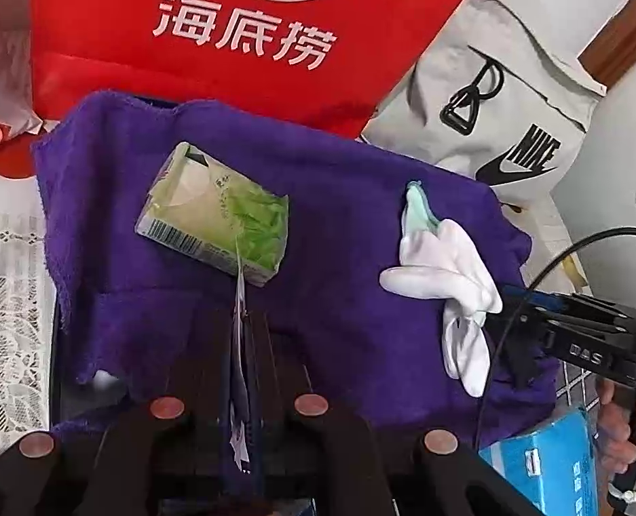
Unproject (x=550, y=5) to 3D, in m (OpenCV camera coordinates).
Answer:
(0.328, -0.312, 0.414)

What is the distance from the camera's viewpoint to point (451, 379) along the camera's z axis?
269 millimetres

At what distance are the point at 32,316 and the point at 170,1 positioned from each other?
16.6cm

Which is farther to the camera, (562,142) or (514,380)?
(562,142)

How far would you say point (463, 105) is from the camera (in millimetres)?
297

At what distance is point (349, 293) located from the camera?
0.848 ft

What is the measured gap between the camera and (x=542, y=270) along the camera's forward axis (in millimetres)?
430

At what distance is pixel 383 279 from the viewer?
27.3cm

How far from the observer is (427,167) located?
12.67 inches

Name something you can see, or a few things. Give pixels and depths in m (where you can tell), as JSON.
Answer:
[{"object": "tissue pack", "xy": [217, 219], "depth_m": 0.201}, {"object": "thin flat packet", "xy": [241, 399]}]

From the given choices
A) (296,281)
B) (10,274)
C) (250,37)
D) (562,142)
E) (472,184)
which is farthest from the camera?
(562,142)

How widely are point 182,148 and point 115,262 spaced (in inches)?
2.79

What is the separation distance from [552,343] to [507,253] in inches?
4.87

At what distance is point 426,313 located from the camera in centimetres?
28.7

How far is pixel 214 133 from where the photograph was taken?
229 mm

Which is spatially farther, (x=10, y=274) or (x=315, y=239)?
(x=315, y=239)

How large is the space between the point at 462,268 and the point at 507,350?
8.0 cm

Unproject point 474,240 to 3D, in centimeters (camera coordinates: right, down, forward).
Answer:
(13.6, -1.3, 34.3)
